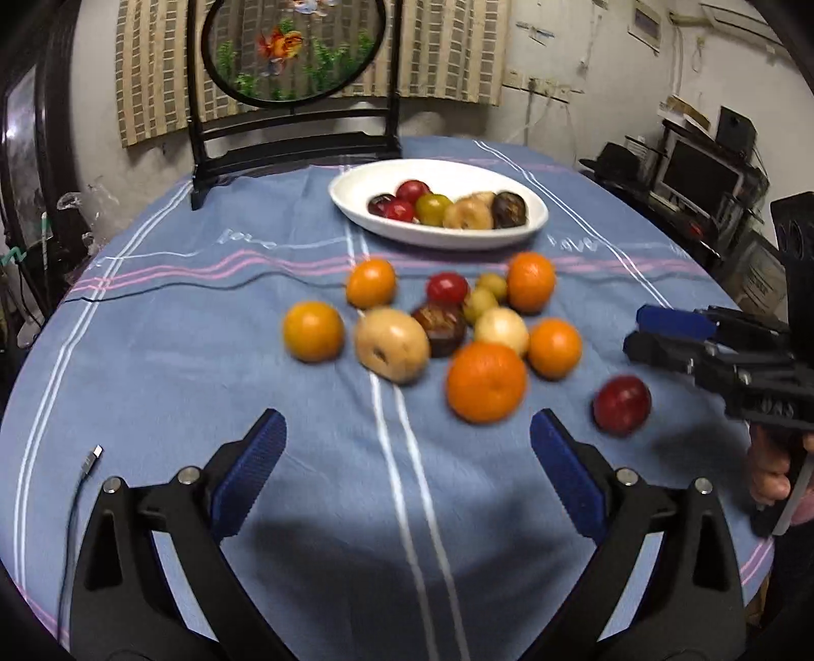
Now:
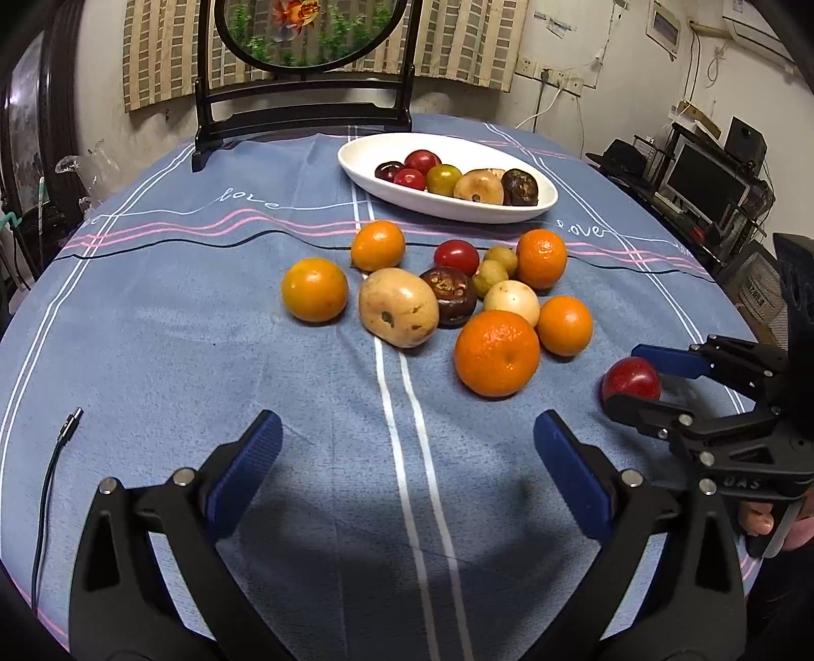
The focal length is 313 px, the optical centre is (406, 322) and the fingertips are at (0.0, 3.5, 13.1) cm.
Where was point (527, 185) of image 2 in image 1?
[516, 206]
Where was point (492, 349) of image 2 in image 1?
[481, 380]
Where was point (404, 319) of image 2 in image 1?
[397, 357]
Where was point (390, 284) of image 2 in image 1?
[383, 324]
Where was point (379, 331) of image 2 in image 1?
[375, 367]
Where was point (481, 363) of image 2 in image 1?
[470, 393]
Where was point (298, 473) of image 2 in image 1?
[305, 500]
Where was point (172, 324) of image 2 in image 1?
[182, 367]
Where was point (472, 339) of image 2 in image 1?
[462, 371]
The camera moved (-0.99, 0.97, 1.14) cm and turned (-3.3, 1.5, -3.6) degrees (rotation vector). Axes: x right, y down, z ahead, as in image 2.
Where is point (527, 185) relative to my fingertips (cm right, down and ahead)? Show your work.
Match in image 1: (516, 206)
Lens distortion: too large to triangulate
Estimated depth ≈ 28.4 cm
Right of the camera ≈ 12.4 cm
Down from the camera ≈ -14.2 cm
From the fingertips = (right, down, depth) − fingertips = (12.4, -14.2, 28.4) − (0.0, 3.5, 13.1) = (12.4, -17.7, 15.3) cm
Between the fingers? no
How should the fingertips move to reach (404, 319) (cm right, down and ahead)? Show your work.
Match in image 1: (397, 357)
Lens distortion: small
Without the rotation = (397, 357) rotated by (3.3, -1.5, 3.6) degrees = (387, 338)
Shift in y = 338 − 319 = 19 px
Pixels from centre = 338 − 322 = 16 px
Depth = (focal length × move down − pixels from centre × move ahead) / shift = (313 × 0.97 − 16 × 1.14) / 19 = (303.61 − 18.24) / 19 = 285.37 / 19 = 15.0 cm
Right of the camera = (x − centre x) × depth / focal length = (404 − 406) × 15.0 / 313 = -0.1 cm
Down from the camera = (y − centre y) × depth / focal length = (319 − 322) × 15.0 / 313 = -0.1 cm
From the fingertips = (right, down, depth) − fingertips = (-0.1, -0.1, 15.0) − (0.0, 3.5, 13.1) = (-0.1, -3.6, 1.9) cm
Between the fingers? no
